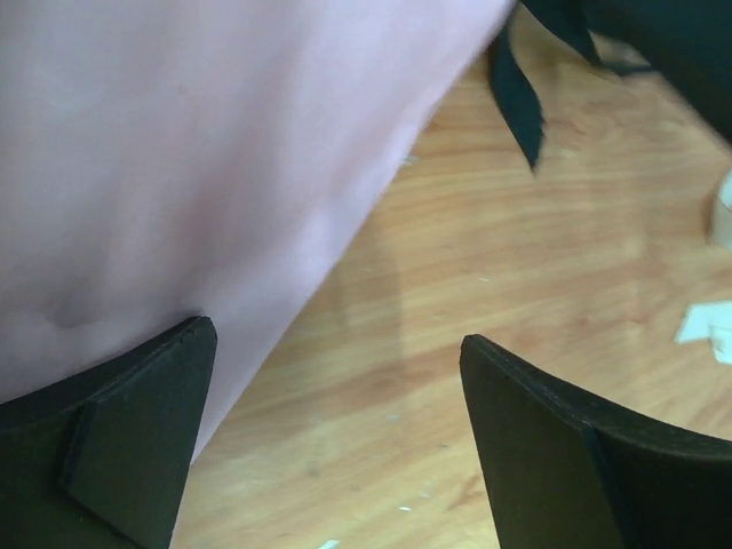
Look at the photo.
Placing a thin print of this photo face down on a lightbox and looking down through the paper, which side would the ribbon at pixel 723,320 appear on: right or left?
left
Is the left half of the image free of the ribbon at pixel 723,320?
yes
